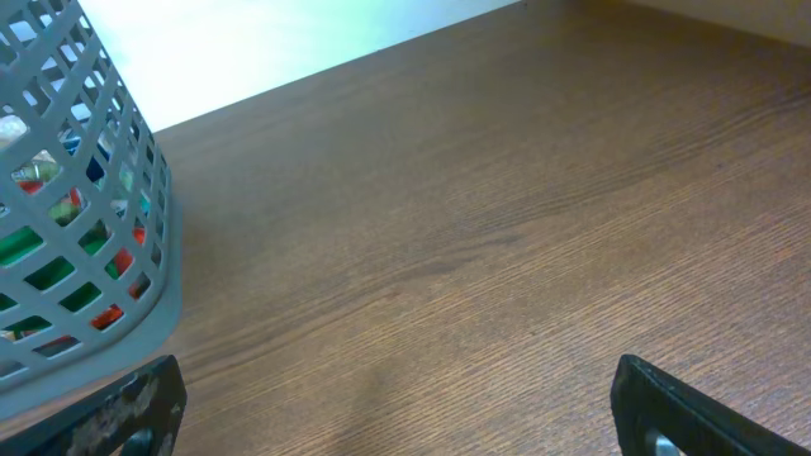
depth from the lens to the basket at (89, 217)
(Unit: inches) 8.8 inches
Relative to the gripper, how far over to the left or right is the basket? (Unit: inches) left 6.8 inches
